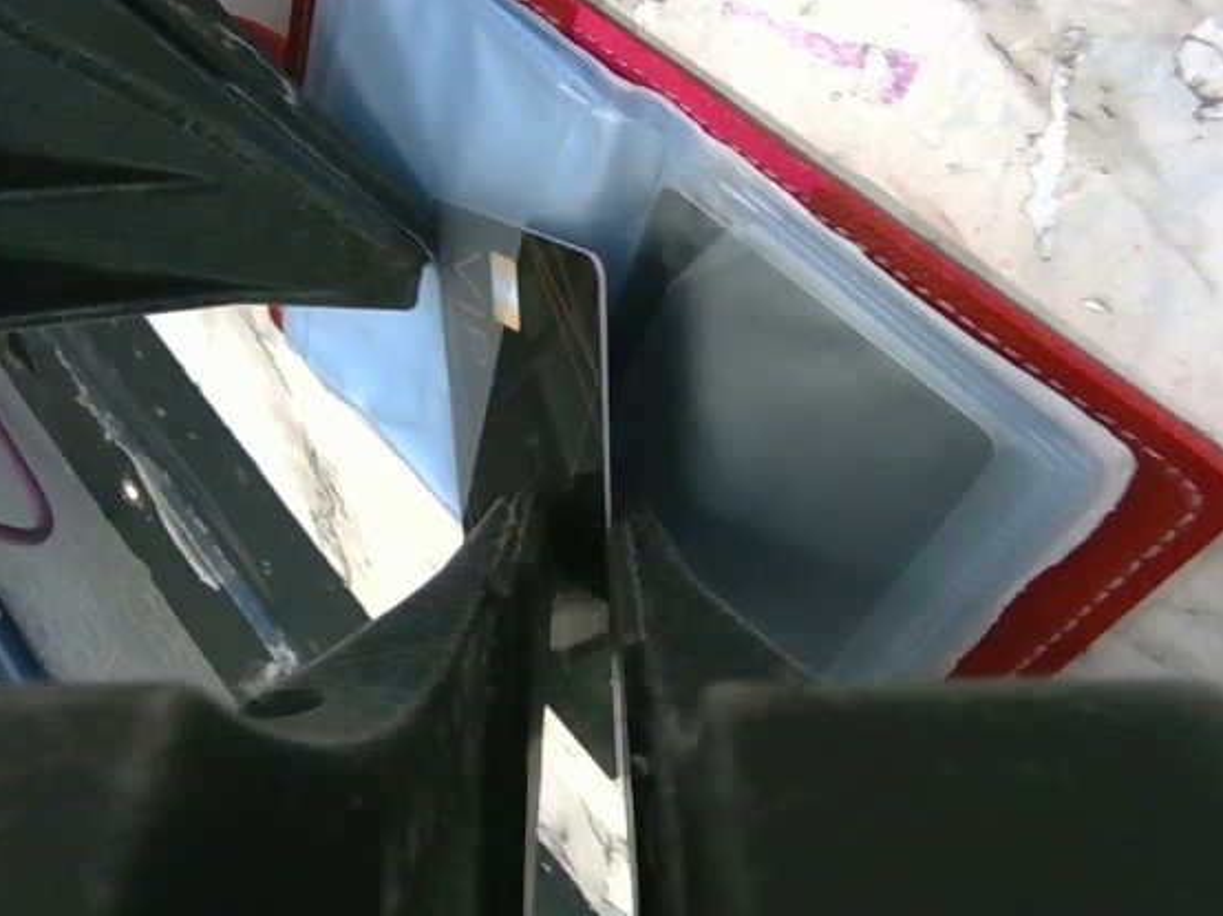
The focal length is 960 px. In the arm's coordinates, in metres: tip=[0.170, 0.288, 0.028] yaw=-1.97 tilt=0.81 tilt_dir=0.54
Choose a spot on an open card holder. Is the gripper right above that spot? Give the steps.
Open card holder: at (1131, 497)
Spot straight below the gripper: (644, 475)
Gap right in the picture ≈ 0.071 m
Gap up in the picture ≈ 0.024 m, ignoring height (the point only appears below the landing spot because of the viewpoint)
Picture right, in the arm's axes = (cos(yaw), sin(yaw)) = (cos(-1.97), sin(-1.97)) = (-0.389, -0.921)
Picture up, in the arm's axes = (-sin(yaw), cos(yaw)) = (0.921, -0.389)
Move = gap right · picture right + gap up · picture up = 0.071 · (-0.389, -0.921) + 0.024 · (0.921, -0.389) = (-0.006, -0.075) m
New position = tip + move = (0.170, 0.288) + (-0.006, -0.075) = (0.164, 0.213) m
Distance to move = √((-0.006)² + (-0.075)²) = 0.075 m
Lined up (within 0.02 m)? 0.075 ≥ 0.02, so no
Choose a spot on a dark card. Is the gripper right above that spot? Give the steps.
Dark card: at (557, 365)
Spot straight below the gripper: (644, 475)
Gap right in the picture ≈ -0.005 m
Gap up in the picture ≈ 0.024 m
Picture right, in the arm's axes = (cos(yaw), sin(yaw)) = (cos(-1.97), sin(-1.97)) = (-0.389, -0.921)
Picture up, in the arm's axes = (-sin(yaw), cos(yaw)) = (0.921, -0.389)
Move = gap right · picture right + gap up · picture up = -0.005 · (-0.389, -0.921) + 0.024 · (0.921, -0.389) = (0.024, -0.005) m
New position = tip + move = (0.170, 0.288) + (0.024, -0.005) = (0.194, 0.283) m
Distance to move = √(0.024² + (-0.005)²) = 0.025 m
Lined up (within 0.02 m)? 0.025 ≥ 0.02, so no
